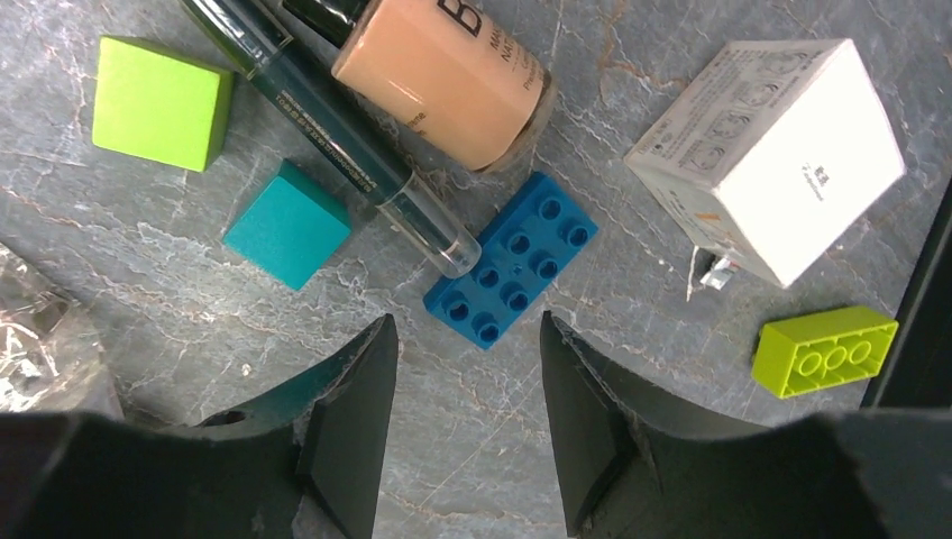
Question: If crop_x is updated from the blue brick @ (543, 229)'s center x to the teal block @ (289, 233)'s center x, does the crop move toward the left or right?
Answer: Left

Question: If someone at the camera is told to take the rightmost of the two, which do they pick, the blue brick @ (543, 229) or the teal block @ (289, 233)?
Answer: The blue brick

Question: If the image were rotated by four quarter turns, would the white carton @ (765, 162) sit on the left or right?
Answer: Right

